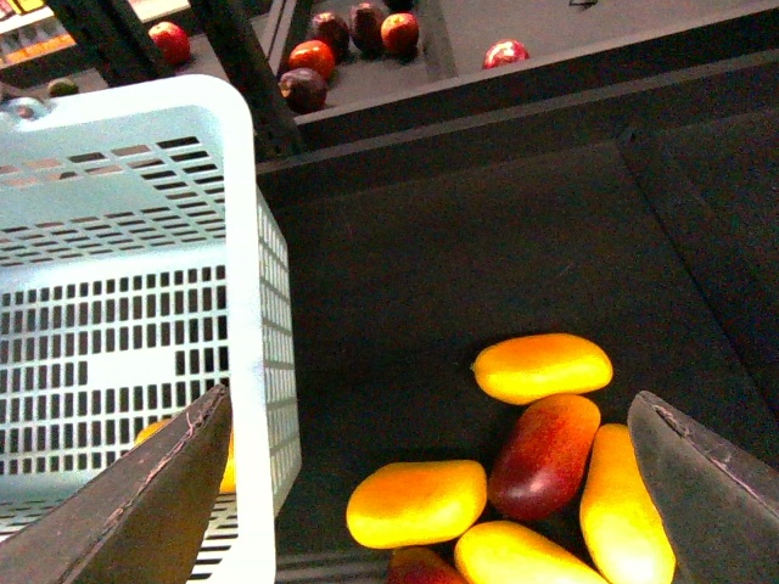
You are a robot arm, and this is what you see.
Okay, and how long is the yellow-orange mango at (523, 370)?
11.5 cm

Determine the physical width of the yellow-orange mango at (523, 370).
5.6 cm

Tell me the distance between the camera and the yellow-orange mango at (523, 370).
42.7 cm

